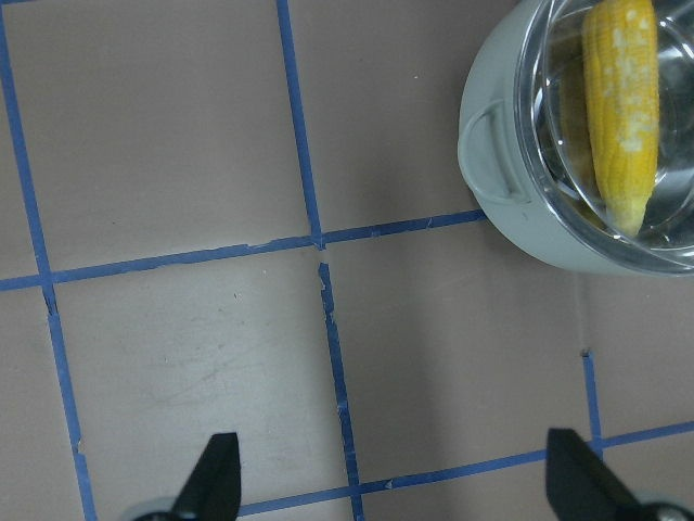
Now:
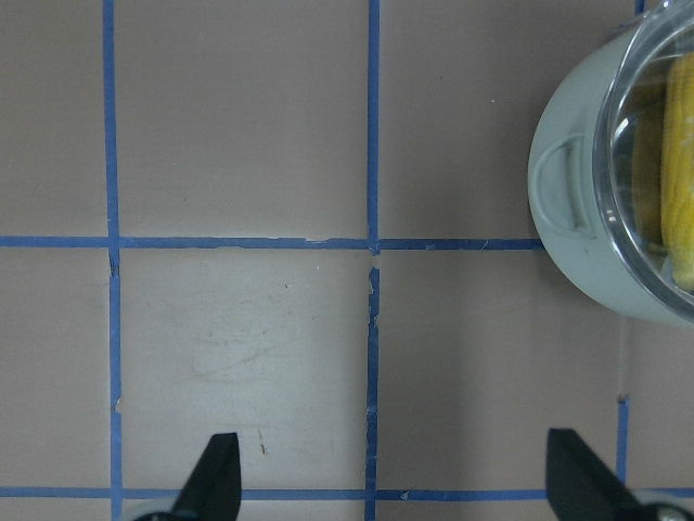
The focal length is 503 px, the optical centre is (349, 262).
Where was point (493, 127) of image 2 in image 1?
[420, 103]
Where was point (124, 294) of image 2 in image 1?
[66, 331]
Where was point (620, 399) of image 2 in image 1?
[584, 354]
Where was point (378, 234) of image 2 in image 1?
[321, 229]
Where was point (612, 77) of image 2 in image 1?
[523, 38]
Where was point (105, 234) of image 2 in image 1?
[36, 272]
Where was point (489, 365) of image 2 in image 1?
[452, 341]
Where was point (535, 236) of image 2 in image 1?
[477, 207]
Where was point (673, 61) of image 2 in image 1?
[585, 13]
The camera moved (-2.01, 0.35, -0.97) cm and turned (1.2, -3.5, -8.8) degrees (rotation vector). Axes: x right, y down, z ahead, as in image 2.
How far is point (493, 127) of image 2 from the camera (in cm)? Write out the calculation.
Match in image 1: (420, 103)
Lens distortion: small
With the camera's turn undone = (420, 103) rotated by (-1.2, 3.5, 8.8) degrees = (474, 128)
Disparity in x = 474 - 493 = -19 px
Pixels from centre = 474 - 349 = 125 px
Depth = (focal length · move right - pixels from centre · move ahead) / disparity = (503 · (-2.01) - 125 · (-0.97)) / (-19) = (-1011.03 - (-121.25)) / (-19) = -889.78 / (-19) = 46.8 cm
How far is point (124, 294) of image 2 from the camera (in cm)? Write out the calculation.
Match in image 1: (66, 331)
Lens distortion: small
With the camera's turn undone = (66, 331) rotated by (-1.2, 3.5, 8.8) degrees = (97, 299)
Disparity in x = 97 - 124 = -27 px
Pixels from centre = 97 - 349 = -252 px
Depth = (focal length · move right - pixels from centre · move ahead) / disparity = (503 · (-2.01) - (-252) · (-0.97)) / (-27) = (-1011.03 - 244.44) / (-27) = -1255.47 / (-27) = 46.5 cm
